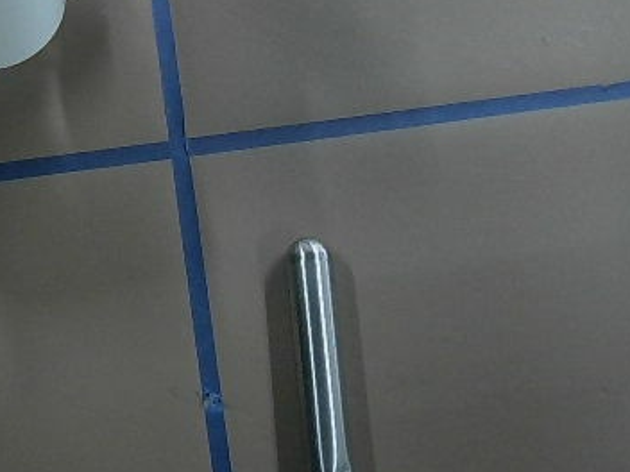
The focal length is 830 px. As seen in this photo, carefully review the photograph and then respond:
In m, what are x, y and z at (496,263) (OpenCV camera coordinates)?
(0.096, 0.015, 0.453)

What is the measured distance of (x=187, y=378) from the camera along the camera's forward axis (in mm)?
432

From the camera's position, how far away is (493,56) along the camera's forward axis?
45.8cm

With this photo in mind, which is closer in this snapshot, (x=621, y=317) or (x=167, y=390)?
(x=167, y=390)

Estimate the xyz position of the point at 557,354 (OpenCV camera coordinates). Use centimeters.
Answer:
(12.7, 6.3, 45.5)

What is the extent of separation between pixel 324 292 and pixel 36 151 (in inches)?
6.62

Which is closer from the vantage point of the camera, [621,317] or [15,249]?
[15,249]

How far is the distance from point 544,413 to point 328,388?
0.390ft

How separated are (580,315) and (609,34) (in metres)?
0.153

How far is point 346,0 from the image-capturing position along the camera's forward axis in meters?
0.451

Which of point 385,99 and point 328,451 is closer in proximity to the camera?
point 328,451

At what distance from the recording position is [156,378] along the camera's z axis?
430 millimetres

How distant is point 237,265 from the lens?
43.7cm

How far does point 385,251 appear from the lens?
44.7cm

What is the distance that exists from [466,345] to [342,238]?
0.086 meters

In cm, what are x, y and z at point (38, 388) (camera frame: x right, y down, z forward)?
(-14.3, 7.9, 42.2)

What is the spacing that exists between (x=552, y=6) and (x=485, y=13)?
0.037m

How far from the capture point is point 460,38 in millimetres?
457

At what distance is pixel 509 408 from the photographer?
17.75 inches

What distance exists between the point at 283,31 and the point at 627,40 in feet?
0.615

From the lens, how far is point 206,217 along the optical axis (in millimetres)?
436
